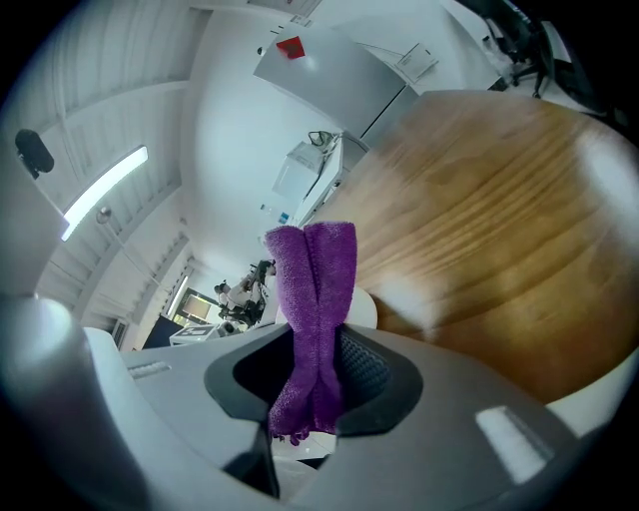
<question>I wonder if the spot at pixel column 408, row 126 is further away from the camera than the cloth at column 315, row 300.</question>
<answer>Yes.</answer>
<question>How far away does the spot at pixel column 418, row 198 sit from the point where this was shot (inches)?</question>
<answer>7.2 inches.</answer>
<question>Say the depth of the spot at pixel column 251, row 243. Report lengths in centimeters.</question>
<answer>298.2 centimeters.</answer>
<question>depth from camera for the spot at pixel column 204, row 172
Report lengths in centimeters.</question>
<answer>188.6 centimeters.</answer>
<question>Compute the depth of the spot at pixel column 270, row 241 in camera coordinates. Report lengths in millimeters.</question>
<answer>101 millimeters.</answer>
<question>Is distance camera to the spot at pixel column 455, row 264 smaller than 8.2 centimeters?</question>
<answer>No.</answer>
